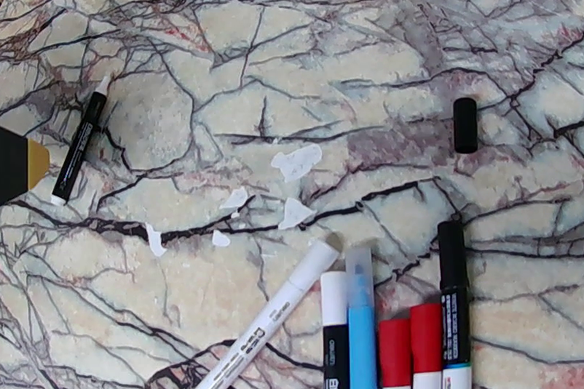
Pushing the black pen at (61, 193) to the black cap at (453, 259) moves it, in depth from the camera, closer
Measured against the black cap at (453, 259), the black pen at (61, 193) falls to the left in the image.
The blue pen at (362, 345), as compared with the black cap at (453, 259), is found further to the left in the image.
